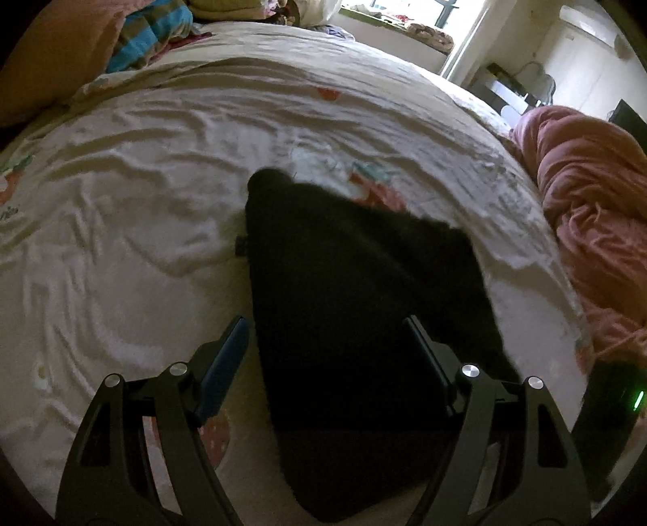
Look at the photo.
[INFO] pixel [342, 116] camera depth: 35 cm
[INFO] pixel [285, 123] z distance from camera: 31 cm
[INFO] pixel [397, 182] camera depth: 30 cm
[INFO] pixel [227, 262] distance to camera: 19 cm
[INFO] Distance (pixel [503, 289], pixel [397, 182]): 20 cm
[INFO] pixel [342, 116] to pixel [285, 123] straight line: 10 cm
